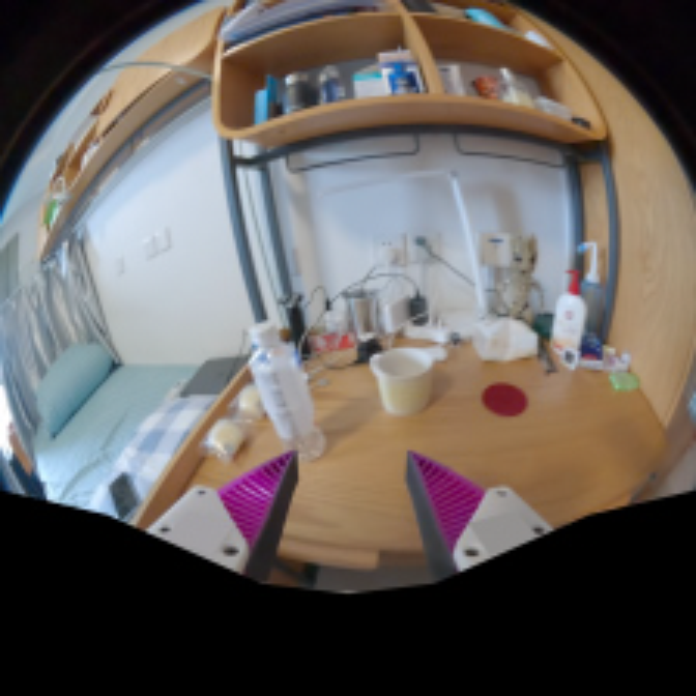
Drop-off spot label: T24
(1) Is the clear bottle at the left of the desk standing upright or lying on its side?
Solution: Standing upright
(2) Does pixel (563, 240) appear closer to the camera than the shelf at (399, 119) in this picture?
Solution: No
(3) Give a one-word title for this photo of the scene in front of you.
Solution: Bedroom
(4) What is the distance between the camera and the dark red coaster at (504, 399) (cm)? Round it. Just the number.
Solution: 44
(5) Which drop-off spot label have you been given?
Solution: The drop-off spot label is T24.
(6) Compare the wooden desk at (374, 461) with the red cap at (573, 287): which one is closer to the camera?
Solution: wooden desk
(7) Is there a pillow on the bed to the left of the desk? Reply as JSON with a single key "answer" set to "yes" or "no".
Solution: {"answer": "yes"}
